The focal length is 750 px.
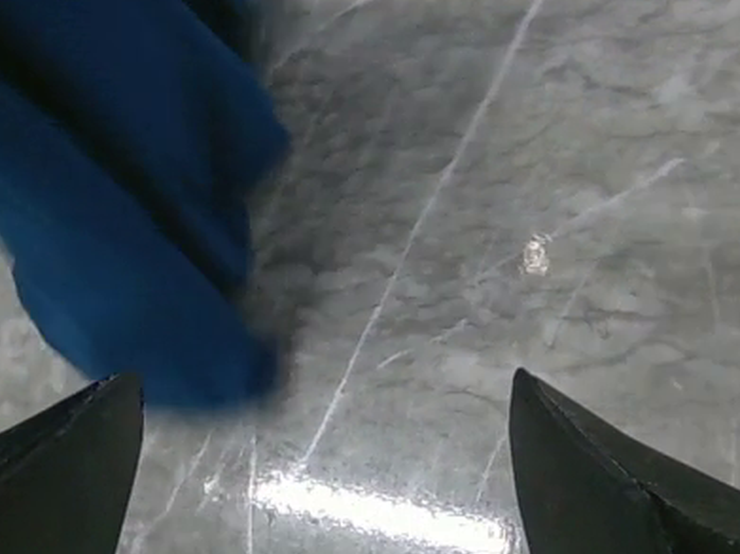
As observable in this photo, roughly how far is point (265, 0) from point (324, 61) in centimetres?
5.1

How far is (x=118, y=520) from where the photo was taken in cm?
13.4

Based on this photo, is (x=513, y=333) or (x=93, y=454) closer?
(x=93, y=454)

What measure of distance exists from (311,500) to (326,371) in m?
0.06

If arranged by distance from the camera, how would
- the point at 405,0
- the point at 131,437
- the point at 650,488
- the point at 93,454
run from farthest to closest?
the point at 405,0
the point at 131,437
the point at 93,454
the point at 650,488

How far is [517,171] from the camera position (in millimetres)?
320

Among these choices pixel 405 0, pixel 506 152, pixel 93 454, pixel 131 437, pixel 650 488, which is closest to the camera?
pixel 650 488

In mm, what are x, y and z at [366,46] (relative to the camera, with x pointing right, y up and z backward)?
(-2, 109, -357)

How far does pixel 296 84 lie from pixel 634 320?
7.69 inches

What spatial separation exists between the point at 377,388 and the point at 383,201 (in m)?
0.09

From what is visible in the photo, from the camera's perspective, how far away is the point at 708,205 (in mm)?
288

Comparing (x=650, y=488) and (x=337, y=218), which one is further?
(x=337, y=218)

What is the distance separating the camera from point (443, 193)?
1.089ft

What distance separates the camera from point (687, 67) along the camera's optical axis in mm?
297

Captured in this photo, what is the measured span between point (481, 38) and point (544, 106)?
4.4cm

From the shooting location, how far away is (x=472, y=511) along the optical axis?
310mm

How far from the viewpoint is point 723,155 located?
288mm

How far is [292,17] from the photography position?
37.6 centimetres

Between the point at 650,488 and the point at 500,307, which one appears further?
the point at 500,307

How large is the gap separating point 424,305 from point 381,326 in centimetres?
2.2

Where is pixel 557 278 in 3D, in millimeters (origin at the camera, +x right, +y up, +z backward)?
(77, -1, -307)

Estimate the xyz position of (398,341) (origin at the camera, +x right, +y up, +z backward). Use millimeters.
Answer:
(12, -29, -332)

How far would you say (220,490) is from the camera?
360mm
